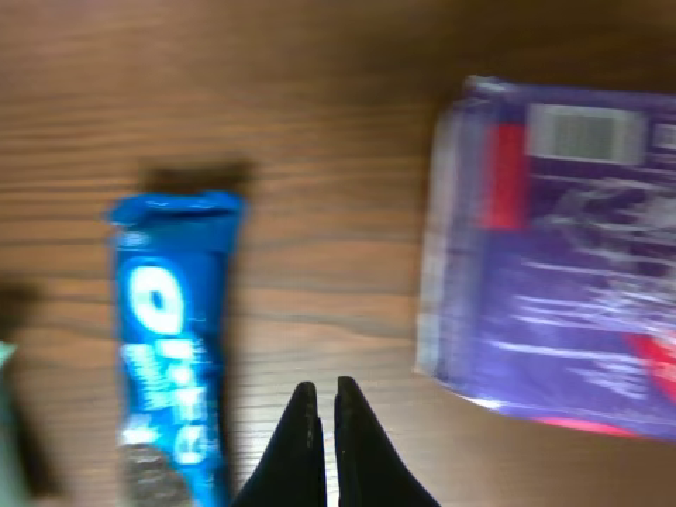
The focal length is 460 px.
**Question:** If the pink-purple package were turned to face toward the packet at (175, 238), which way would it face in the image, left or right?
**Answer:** Left.

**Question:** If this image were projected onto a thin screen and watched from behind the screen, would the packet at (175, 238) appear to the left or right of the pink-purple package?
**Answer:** Right.

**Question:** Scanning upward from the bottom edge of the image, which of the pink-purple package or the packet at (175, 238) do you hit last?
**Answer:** The packet.

